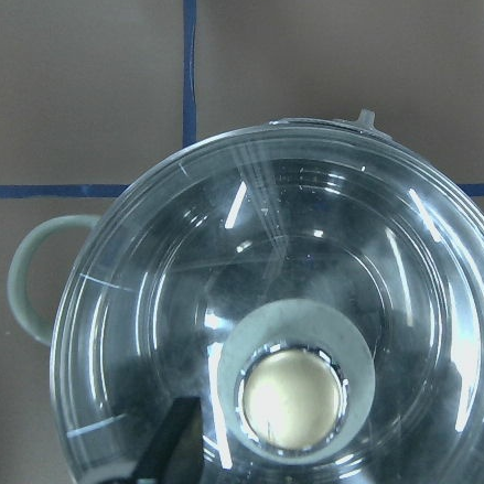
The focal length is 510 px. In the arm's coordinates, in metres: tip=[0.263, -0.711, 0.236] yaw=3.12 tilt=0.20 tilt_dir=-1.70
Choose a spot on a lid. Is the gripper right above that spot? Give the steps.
Lid: at (293, 275)
Going straight down, the gripper lands at: (344, 373)
Gap right in the picture ~ -0.025 m
Gap up in the picture ~ 0.036 m
Picture right, in the arm's axes = (cos(yaw), sin(yaw)) = (cos(3.12), sin(3.12)) = (-1.000, 0.022)
Picture up, in the arm's axes = (-sin(yaw), cos(yaw)) = (-0.022, -1.000)
Move = gap right * picture right + gap up * picture up = -0.025 * (-1.000, 0.022) + 0.036 * (-0.022, -1.000) = (0.024, -0.037) m
Goal = tip + move = (0.263, -0.711) + (0.024, -0.037) = (0.287, -0.748) m
Distance to move = sqrt(0.024**2 + (-0.037)**2) = 0.044 m
Lined up (within 0.02 m)? 0.044 >= 0.02, so no
